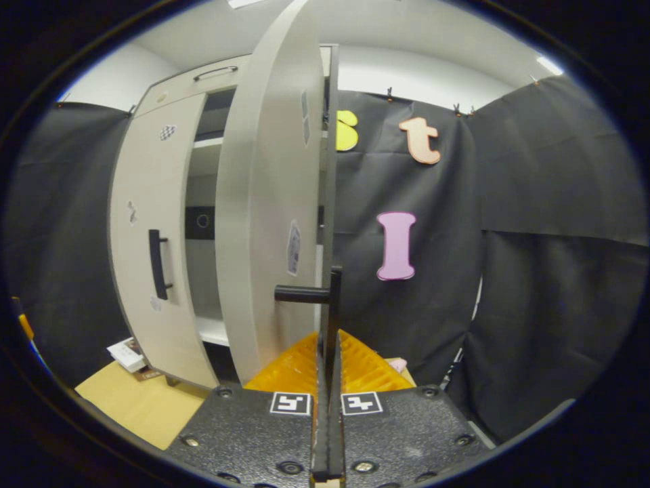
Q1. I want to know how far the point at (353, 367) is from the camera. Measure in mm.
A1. 92

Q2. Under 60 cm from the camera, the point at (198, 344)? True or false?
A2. True

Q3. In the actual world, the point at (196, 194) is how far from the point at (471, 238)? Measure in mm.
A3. 1151

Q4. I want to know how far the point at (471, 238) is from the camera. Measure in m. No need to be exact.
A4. 0.85

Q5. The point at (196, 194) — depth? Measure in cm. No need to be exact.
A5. 63

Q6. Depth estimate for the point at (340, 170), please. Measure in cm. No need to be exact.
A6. 83

